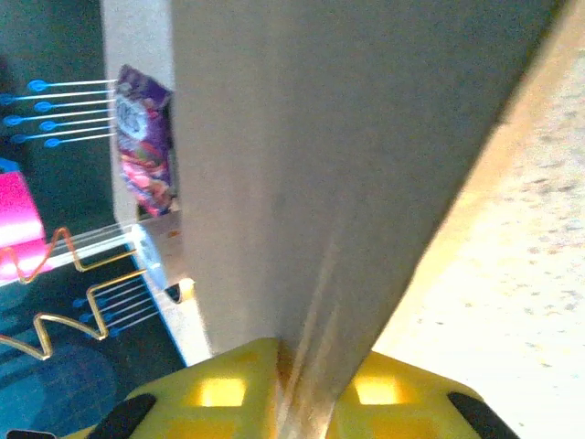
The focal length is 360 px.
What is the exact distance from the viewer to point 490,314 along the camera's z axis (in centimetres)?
15.7

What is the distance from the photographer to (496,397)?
0.552 feet

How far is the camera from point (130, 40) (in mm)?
389

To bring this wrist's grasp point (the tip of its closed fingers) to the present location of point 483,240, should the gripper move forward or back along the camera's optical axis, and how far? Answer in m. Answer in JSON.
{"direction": "forward", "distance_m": 0.056}

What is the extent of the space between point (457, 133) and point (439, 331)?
4.85 inches

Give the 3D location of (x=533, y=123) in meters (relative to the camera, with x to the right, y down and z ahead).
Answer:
(0.082, -0.034, 0.122)

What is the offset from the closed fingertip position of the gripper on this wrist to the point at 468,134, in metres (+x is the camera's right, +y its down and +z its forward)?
(0.045, -0.058, 0.001)

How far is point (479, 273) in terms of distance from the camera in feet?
0.509

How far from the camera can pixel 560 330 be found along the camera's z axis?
0.136 meters

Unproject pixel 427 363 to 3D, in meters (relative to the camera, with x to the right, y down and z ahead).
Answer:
(0.074, 0.078, 0.197)

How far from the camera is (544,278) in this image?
135 millimetres

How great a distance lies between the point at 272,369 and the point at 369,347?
0.074ft

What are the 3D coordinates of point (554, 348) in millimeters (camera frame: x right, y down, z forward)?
(103, 50, 140)

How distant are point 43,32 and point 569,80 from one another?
521mm

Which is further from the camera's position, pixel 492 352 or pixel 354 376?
pixel 492 352

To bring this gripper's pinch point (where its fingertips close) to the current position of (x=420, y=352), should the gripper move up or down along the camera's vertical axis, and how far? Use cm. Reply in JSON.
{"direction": "down", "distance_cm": 3.7}

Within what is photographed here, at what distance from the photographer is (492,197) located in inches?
5.53

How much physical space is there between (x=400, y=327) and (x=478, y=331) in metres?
0.047

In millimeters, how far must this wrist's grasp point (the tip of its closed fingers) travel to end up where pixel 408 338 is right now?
130

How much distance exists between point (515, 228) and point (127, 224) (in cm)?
72.9

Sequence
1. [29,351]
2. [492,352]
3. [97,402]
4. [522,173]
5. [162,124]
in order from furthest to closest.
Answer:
[97,402] > [29,351] > [162,124] > [492,352] > [522,173]

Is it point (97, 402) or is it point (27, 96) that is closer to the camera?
point (27, 96)

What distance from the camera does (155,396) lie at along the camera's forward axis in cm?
6.3

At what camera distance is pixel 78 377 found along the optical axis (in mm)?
693

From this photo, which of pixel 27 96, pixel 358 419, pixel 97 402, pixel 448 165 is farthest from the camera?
pixel 97 402

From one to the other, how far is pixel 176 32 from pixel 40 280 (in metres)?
0.701

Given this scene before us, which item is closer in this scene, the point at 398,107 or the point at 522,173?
the point at 398,107
